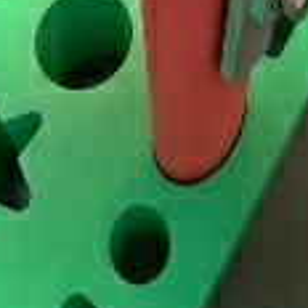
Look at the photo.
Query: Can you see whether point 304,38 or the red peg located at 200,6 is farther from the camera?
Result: Farther: point 304,38
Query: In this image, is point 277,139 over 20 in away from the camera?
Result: no
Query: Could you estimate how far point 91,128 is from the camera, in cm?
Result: Maybe 20.8 cm.
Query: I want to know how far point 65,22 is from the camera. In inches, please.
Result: Depth: 9.8 in.
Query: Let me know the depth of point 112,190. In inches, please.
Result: 7.7 in, roughly.
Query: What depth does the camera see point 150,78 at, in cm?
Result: Roughly 16.1 cm from the viewpoint.
